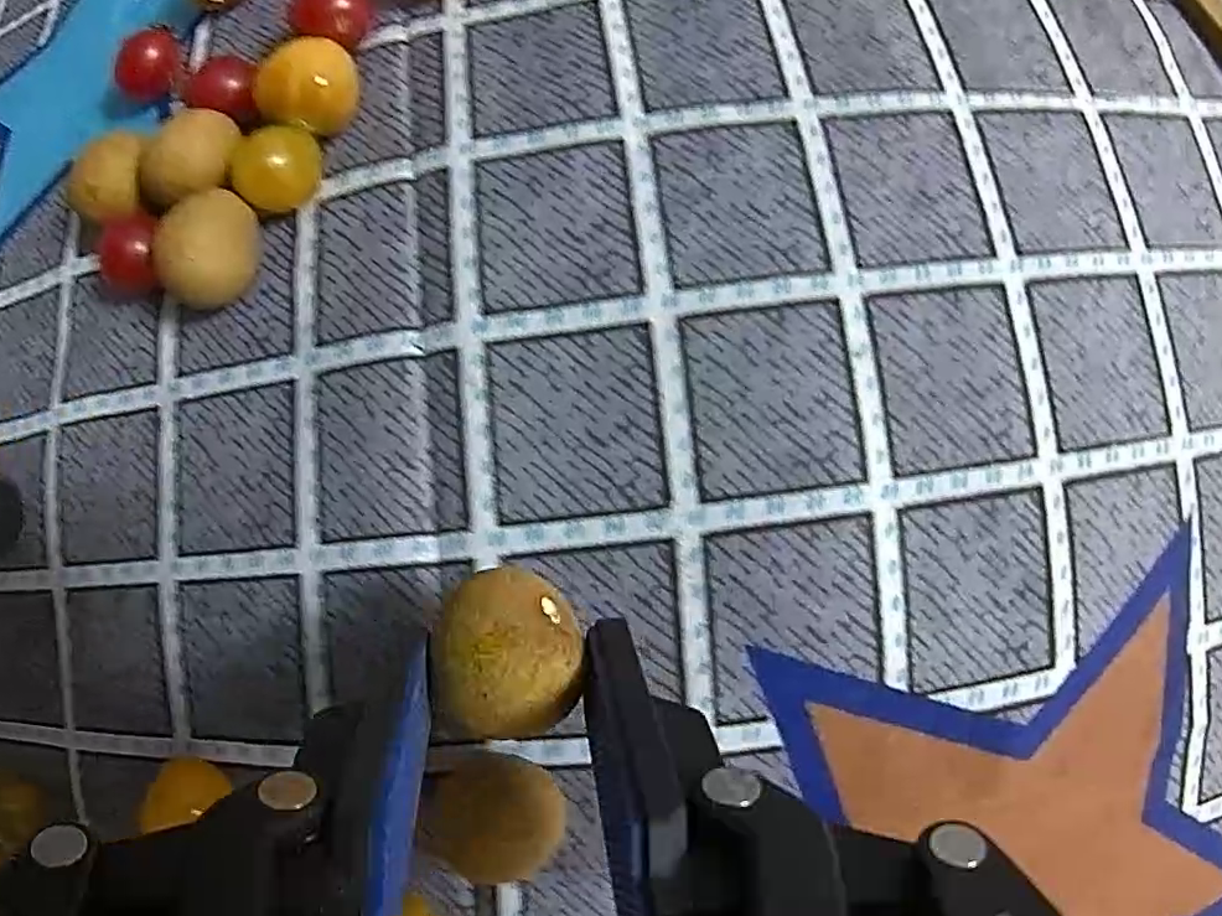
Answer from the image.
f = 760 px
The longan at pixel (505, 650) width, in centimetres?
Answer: Maybe 2.3 cm.
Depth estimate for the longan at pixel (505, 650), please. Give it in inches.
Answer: Maybe 4.2 in.
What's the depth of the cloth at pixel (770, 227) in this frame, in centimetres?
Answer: About 14.7 cm from the camera.
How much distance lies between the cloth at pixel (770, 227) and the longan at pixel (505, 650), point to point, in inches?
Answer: About 4.0 in apart.
